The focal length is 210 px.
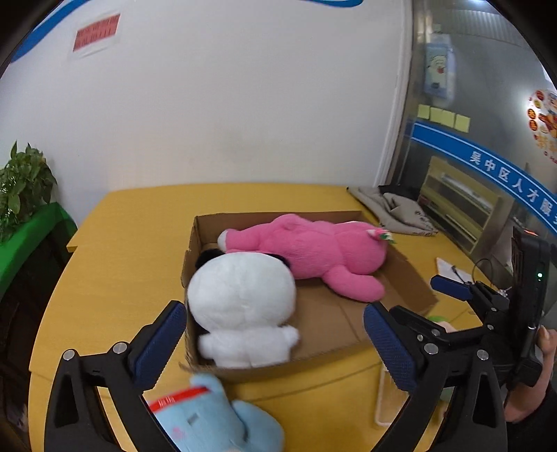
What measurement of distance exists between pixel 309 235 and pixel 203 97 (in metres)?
0.66

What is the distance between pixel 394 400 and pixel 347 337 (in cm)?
15.4

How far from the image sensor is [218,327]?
0.26 metres

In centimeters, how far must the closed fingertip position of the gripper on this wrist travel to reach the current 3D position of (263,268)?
15.5

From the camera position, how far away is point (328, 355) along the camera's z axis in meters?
0.25

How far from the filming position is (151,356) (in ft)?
0.22

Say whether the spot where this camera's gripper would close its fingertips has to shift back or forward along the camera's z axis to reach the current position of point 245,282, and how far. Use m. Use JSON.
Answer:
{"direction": "forward", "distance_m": 0.133}

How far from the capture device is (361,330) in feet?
1.16

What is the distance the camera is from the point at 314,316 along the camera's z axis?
14.73 inches

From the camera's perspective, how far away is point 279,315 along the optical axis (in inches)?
10.88

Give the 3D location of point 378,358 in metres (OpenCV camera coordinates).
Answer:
(0.183, 0.214, 0.306)

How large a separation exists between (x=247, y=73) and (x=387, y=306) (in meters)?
0.87

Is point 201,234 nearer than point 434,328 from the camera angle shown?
No

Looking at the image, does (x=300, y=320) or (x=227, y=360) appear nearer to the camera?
(x=227, y=360)

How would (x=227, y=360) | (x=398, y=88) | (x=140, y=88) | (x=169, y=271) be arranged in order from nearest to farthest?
(x=227, y=360)
(x=169, y=271)
(x=140, y=88)
(x=398, y=88)

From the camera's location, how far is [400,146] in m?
0.93

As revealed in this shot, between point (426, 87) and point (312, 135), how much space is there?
2.398 ft

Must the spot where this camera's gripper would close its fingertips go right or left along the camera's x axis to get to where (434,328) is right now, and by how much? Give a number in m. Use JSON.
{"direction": "right", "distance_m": 0.117}

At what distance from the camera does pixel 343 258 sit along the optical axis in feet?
1.36

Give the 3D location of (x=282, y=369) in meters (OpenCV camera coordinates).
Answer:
(0.008, 0.170, 0.241)

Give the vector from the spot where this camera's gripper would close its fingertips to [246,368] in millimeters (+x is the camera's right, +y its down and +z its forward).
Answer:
(-32, 110, 77)

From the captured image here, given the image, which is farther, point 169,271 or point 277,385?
point 169,271

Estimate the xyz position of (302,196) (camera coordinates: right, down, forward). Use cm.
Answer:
(10.5, -16.6, 82.7)

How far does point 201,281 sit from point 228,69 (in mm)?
760

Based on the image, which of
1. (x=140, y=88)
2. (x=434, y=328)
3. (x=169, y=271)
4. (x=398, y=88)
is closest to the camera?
(x=434, y=328)

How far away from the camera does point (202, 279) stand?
0.27 metres

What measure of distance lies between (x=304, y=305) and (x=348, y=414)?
22.2 centimetres
